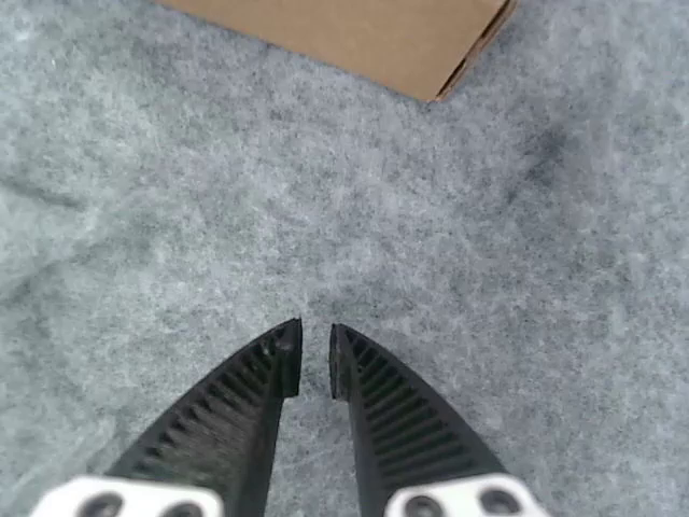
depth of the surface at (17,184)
Roughly 0.133 m.

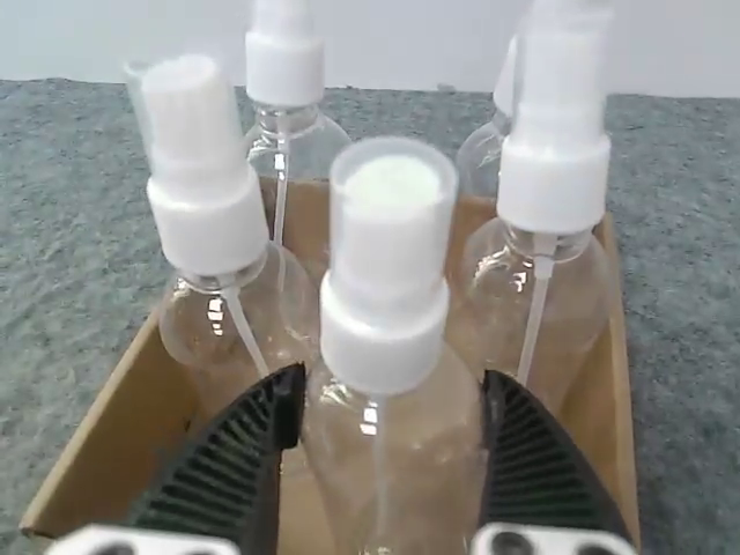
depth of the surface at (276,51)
Roughly 0.172 m.

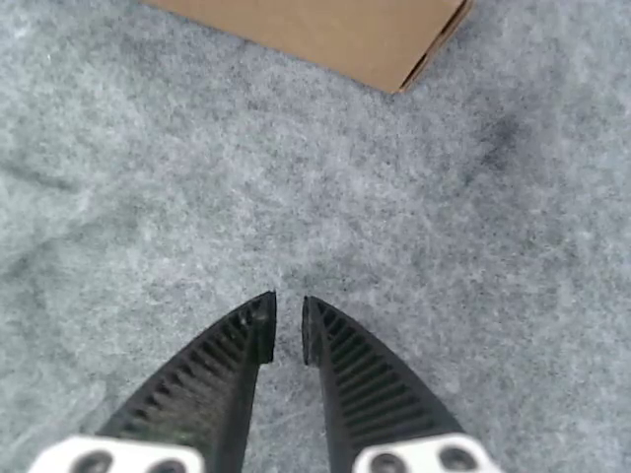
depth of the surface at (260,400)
Roughly 0.138 m.

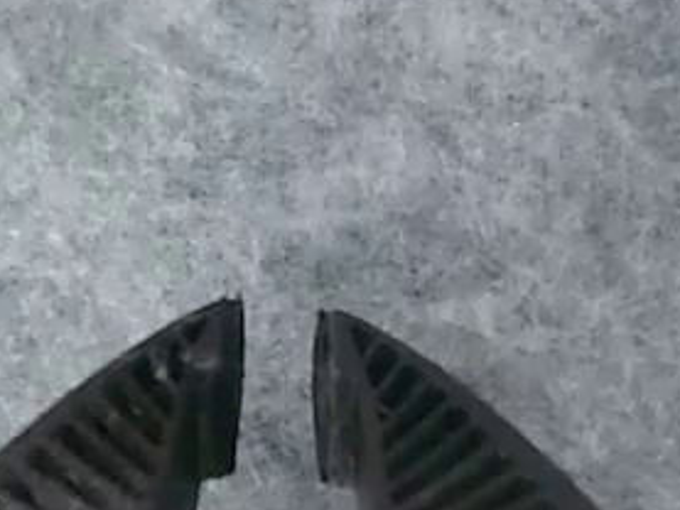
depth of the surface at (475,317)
Roughly 0.146 m.

